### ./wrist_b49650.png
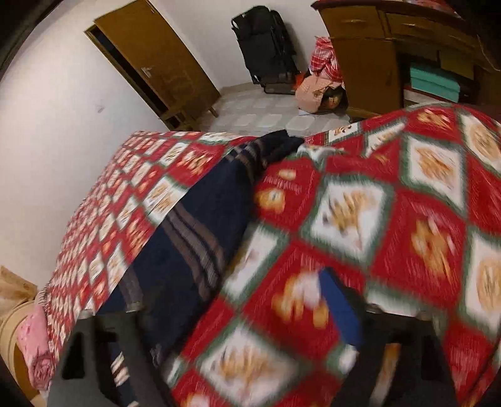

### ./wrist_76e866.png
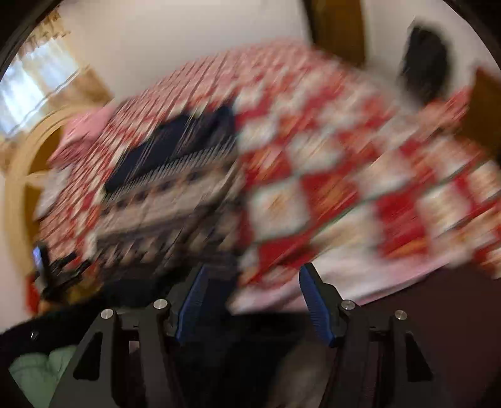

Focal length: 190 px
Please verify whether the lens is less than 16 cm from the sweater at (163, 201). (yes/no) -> no
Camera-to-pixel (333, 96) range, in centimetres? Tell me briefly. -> Looking through the camera, pixel (333, 96) is about 41.5 cm away.
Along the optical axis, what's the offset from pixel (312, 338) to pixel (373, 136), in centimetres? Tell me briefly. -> In this image, pixel (373, 136) is behind pixel (312, 338) by roughly 11.4 cm.
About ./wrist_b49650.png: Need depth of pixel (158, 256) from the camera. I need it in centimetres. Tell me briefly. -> Measured from the camera, pixel (158, 256) is 26.2 cm away.
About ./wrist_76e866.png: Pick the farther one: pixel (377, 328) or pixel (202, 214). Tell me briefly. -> Looking at pixel (377, 328) and pixel (202, 214), the one further back is pixel (202, 214).
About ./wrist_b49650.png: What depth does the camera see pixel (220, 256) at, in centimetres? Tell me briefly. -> The z-distance from the camera to pixel (220, 256) is 20.6 cm.
